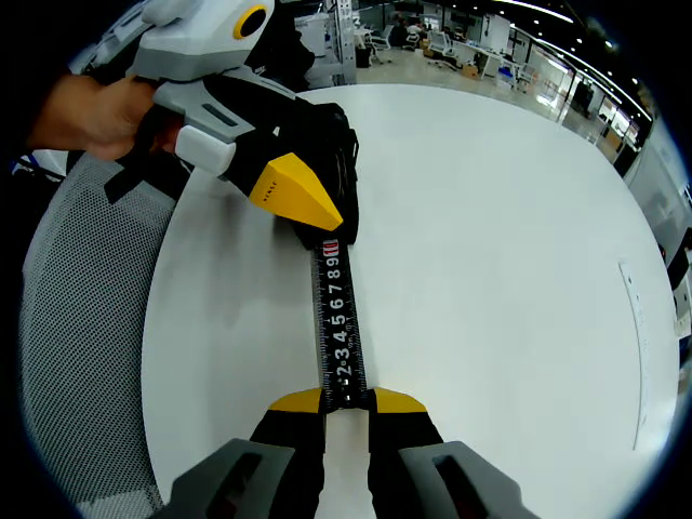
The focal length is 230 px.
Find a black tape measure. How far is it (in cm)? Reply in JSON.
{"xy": [344, 388], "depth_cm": 10.5}
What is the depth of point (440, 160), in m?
0.201
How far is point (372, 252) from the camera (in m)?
0.163
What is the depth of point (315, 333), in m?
0.143
